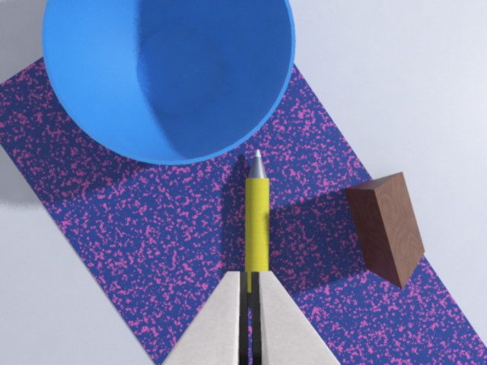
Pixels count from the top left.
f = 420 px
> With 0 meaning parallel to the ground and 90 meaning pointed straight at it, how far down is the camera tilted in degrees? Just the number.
87
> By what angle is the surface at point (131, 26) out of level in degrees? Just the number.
44
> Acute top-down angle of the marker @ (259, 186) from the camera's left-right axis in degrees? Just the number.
90
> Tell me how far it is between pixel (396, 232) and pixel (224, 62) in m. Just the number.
0.168
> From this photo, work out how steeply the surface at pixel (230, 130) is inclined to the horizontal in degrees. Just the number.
58
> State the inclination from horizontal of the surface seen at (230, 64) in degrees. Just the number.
40
